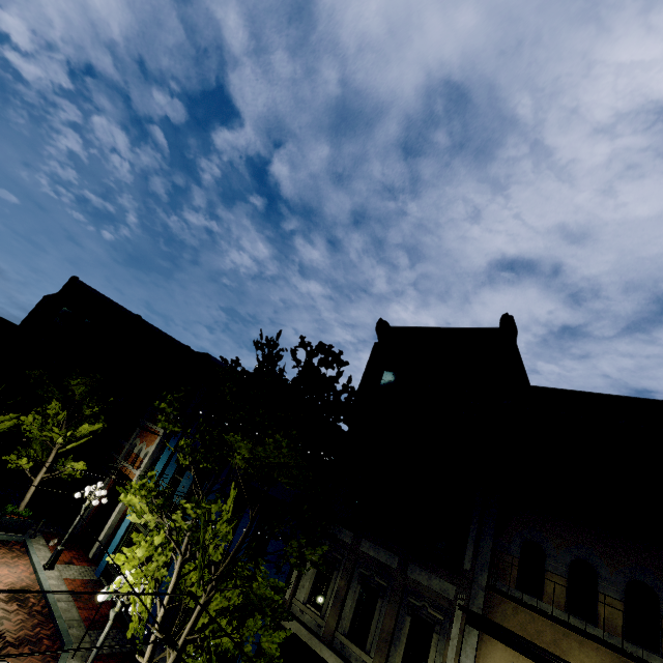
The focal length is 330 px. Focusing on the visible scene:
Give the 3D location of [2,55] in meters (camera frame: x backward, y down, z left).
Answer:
(-77.25, -64.33, 76.65)

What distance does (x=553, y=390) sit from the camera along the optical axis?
30.9ft

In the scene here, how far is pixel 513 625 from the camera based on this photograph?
7.67 meters

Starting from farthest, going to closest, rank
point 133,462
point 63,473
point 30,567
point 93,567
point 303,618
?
point 133,462 → point 63,473 → point 93,567 → point 30,567 → point 303,618

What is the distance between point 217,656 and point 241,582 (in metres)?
5.57

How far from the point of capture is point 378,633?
29.3 ft

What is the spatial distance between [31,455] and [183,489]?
26.9ft

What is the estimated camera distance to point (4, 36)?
7594 cm

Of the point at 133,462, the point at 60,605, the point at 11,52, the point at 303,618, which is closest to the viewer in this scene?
the point at 303,618

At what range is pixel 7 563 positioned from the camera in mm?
14000

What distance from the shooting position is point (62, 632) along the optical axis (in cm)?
1130

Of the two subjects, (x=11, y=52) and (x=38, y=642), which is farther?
(x=11, y=52)

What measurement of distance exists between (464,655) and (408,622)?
144cm

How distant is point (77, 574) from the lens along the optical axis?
15.0 meters

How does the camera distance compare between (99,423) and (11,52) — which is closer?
(99,423)

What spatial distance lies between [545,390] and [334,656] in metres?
9.34

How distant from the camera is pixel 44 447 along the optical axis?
17.6 metres

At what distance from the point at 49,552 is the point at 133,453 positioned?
18.6 feet

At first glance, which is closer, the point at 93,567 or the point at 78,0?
the point at 93,567

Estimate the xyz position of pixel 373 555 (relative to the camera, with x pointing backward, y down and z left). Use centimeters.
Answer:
(-991, 670, -125)

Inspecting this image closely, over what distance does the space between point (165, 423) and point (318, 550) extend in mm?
5342

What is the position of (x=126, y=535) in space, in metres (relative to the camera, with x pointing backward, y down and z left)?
(-16.16, 9.92, 9.97)

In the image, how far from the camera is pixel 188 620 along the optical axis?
358 inches
